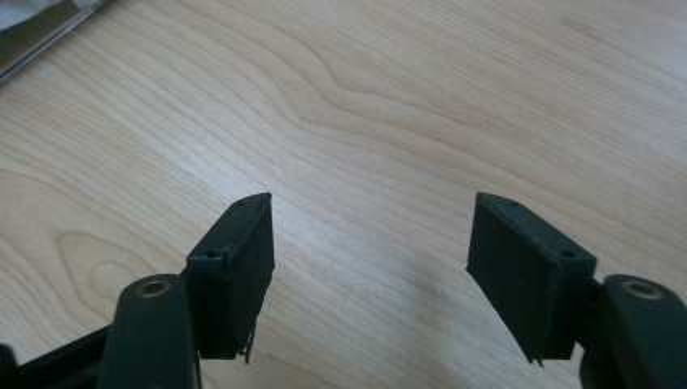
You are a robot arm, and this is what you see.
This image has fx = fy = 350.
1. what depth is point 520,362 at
0.118 meters.
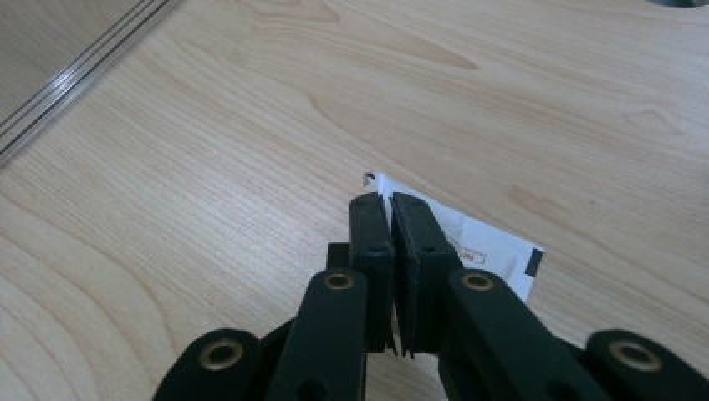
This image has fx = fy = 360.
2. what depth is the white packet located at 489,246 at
0.107 meters.
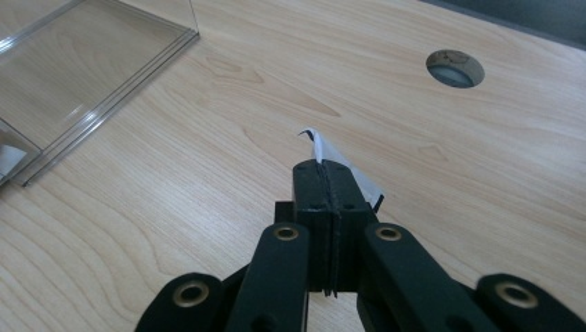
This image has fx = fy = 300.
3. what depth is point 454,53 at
0.278 meters.
